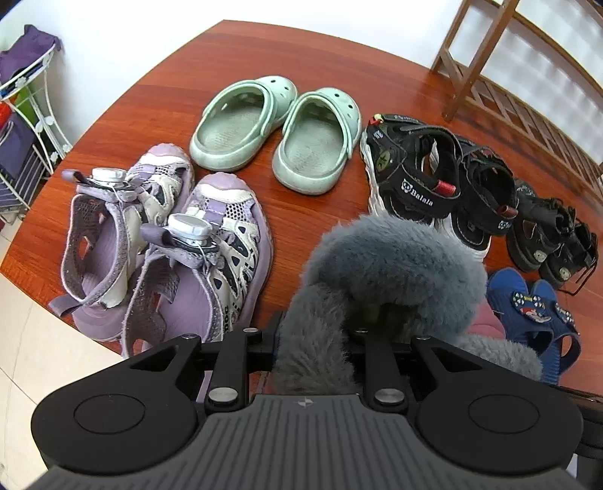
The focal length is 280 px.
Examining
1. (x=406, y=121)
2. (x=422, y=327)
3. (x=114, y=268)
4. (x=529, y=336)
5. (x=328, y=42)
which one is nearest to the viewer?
(x=422, y=327)

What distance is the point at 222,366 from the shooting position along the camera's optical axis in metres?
0.073

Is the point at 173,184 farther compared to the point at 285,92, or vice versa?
the point at 285,92

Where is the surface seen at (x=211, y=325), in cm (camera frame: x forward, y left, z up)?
(15.3, 5.6, -4.5)

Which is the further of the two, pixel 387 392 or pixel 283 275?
pixel 283 275

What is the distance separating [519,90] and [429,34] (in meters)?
0.274

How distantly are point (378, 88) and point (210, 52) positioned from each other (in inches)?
12.43

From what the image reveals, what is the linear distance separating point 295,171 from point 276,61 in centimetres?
30.4

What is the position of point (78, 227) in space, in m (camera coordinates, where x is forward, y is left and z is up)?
(0.169, 0.181, 0.016)

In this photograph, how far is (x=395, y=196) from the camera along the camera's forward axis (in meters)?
0.248

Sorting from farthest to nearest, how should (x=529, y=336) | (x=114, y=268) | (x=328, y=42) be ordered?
(x=328, y=42)
(x=529, y=336)
(x=114, y=268)

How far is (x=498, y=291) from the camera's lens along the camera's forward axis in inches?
9.29

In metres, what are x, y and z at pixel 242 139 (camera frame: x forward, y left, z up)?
(0.268, 0.066, 0.110)

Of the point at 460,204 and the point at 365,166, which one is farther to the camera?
the point at 365,166

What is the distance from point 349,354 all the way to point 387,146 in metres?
0.234

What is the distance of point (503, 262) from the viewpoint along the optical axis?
11.65 inches

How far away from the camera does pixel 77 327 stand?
0.166 m

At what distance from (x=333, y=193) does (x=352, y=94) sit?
21.8cm

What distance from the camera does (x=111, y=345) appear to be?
185 mm

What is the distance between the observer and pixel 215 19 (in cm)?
51.2

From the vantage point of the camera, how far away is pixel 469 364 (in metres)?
0.071

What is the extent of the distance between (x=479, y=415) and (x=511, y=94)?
767 mm

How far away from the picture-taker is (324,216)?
0.278 metres
